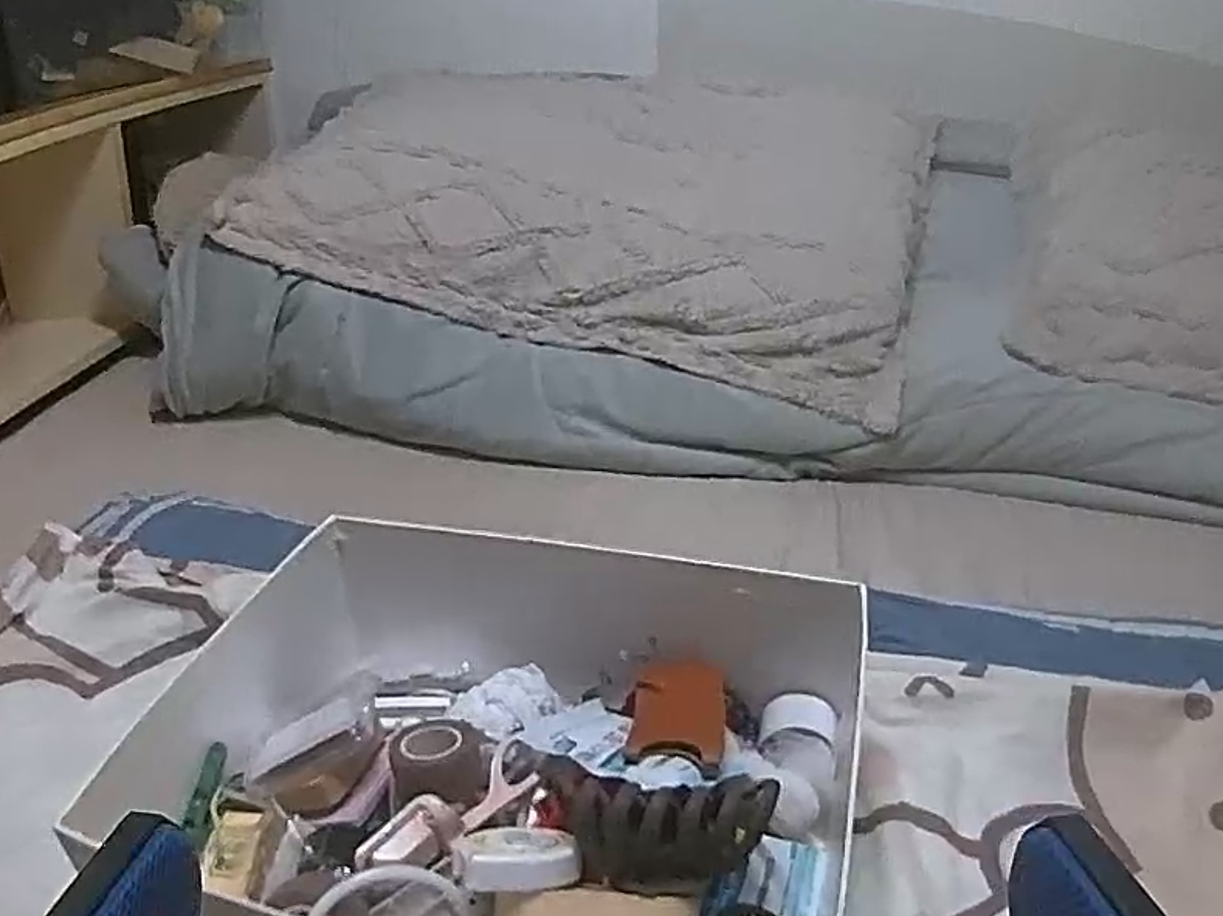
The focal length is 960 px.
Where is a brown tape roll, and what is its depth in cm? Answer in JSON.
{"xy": [442, 757], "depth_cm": 43.3}
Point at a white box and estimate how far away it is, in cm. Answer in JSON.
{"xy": [365, 595], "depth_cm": 56.8}
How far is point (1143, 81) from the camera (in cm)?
96.3
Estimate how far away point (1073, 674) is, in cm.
57.3
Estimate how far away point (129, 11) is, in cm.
97.5
